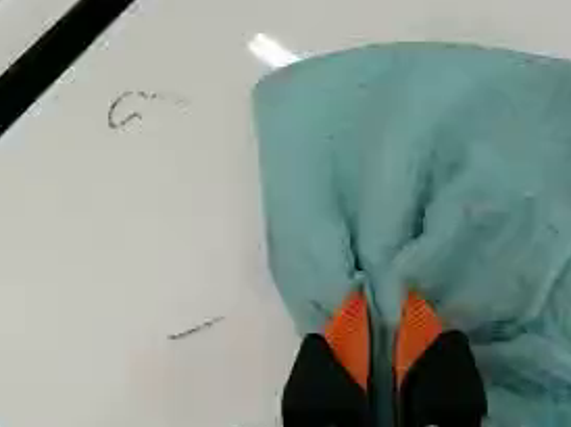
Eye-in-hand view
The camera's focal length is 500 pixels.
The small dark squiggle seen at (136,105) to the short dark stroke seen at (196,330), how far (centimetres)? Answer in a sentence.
I'd say 11.4 cm.
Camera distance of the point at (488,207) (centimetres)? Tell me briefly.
17.3 cm from the camera.
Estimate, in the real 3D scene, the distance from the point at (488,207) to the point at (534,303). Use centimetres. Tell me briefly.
About 3.8 cm.
